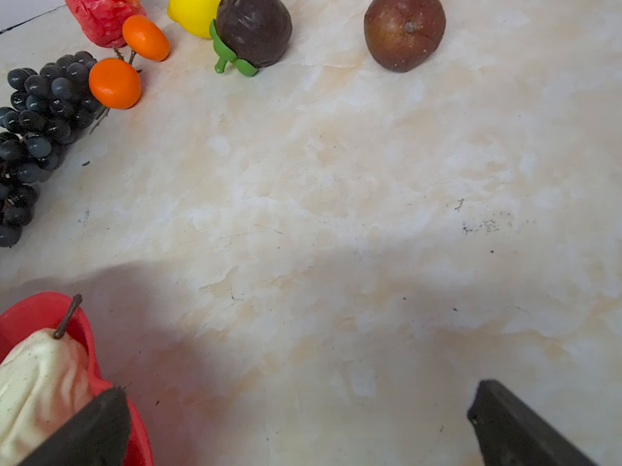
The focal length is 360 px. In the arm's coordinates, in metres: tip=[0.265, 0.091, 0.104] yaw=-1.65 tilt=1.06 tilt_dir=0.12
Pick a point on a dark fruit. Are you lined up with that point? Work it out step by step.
Dark fruit: at (405, 17)
Going straight down, the gripper lands at: (368, 423)
Error right in the image ≈ 0.052 m
Error up in the image ≈ 0.204 m
Image right, in the arm's axes = (cos(yaw), sin(yaw)) = (cos(-1.65), sin(-1.65)) = (-0.079, -0.997)
Image up, in the arm's axes = (-sin(yaw), cos(yaw)) = (0.997, -0.079)
Move = error right × image right + error up × image up = 0.052 × (-0.079, -0.997) + 0.204 × (0.997, -0.079) = (0.199, -0.068) m
New position = tip + move = (0.265, 0.091) + (0.199, -0.068) = (0.464, 0.023) m
Length of the move = √(0.199² + (-0.068)²) = 0.210 m
Lined up (within 0.02 m)? 0.210 ≥ 0.02, so no
